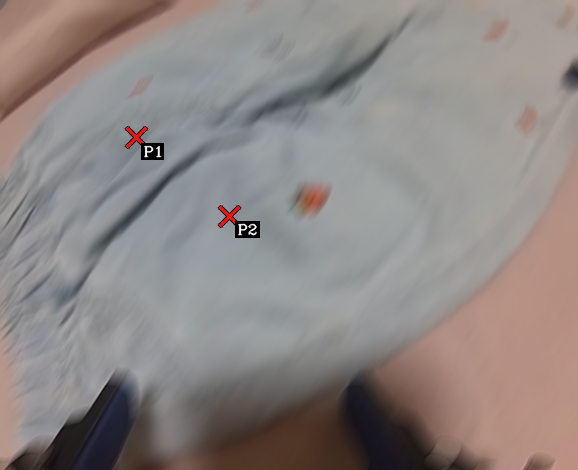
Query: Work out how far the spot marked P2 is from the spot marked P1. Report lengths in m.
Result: 0.098 m
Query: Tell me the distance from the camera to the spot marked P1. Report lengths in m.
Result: 0.216 m
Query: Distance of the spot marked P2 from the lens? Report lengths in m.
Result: 0.173 m
